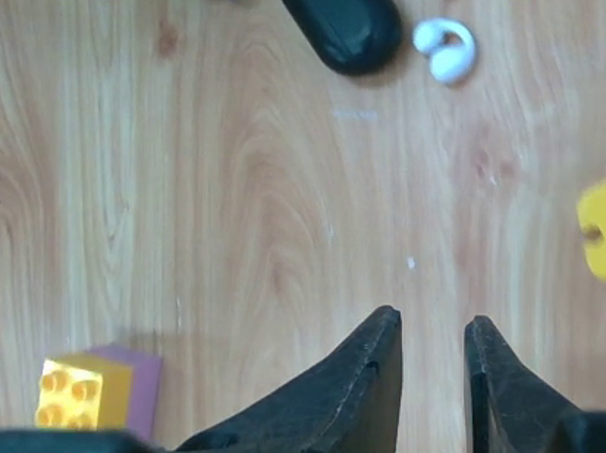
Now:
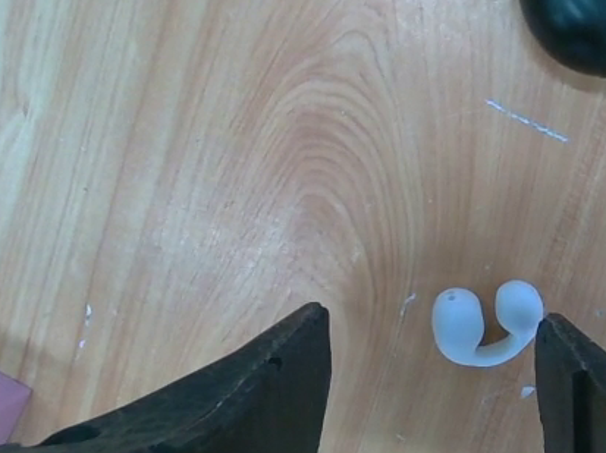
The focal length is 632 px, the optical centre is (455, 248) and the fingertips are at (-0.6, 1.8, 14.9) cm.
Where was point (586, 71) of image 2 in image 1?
[371, 75]
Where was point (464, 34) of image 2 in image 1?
[310, 84]
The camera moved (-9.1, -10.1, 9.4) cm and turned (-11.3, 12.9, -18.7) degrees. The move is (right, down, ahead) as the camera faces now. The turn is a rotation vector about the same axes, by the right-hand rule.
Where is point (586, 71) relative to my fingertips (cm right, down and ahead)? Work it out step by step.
Match in image 1: (371, 75)
Lens distortion: small
Corrected for the turn = (371, 75) rotated by (11.3, -12.9, 18.7) degrees = (300, -125)
Shift in x = 300 - 586 = -286 px
Pixels from centre = 300 - 455 = -155 px
Depth = (focal length * move right - pixels from centre * move ahead) / shift = (632 * (-9.1) - (-155) * 9.4) / (-286) = (-5751.2 - (-1457)) / (-286) = -4294.2 / (-286) = 15.0 cm
Right of the camera = (x - centre x) * depth / focal length = (586 - 455) * 15.0 / 632 = 3.1 cm
Down from the camera = (y - centre y) * depth / focal length = (71 - 248) * 15.0 / 632 = -4.2 cm
From the fingertips = (right, down, depth) - fingertips = (3.1, -4.2, 15.0) - (-0.6, 1.8, 14.9) = (3.7, -6.0, 0.1) cm
Between the fingers? no
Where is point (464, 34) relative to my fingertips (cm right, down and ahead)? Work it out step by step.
Match in image 1: (310, 84)
Lens distortion: small
Corrected for the turn = (310, 84) rotated by (11.3, -12.9, 18.7) degrees = (227, -146)
Shift in x = 227 - 464 = -237 px
Pixels from centre = 227 - 455 = -228 px
Depth = (focal length * move right - pixels from centre * move ahead) / shift = (632 * (-9.1) - (-228) * 9.4) / (-237) = (-5751.2 - (-2143.2)) / (-237) = -3608 / (-237) = 15.2 cm
Right of the camera = (x - centre x) * depth / focal length = (464 - 455) * 15.2 / 632 = 0.2 cm
Down from the camera = (y - centre y) * depth / focal length = (34 - 248) * 15.2 / 632 = -5.1 cm
From the fingertips = (right, down, depth) - fingertips = (0.2, -5.1, 15.2) - (-0.6, 1.8, 14.9) = (0.8, -6.9, 0.3) cm
Between the fingers? no
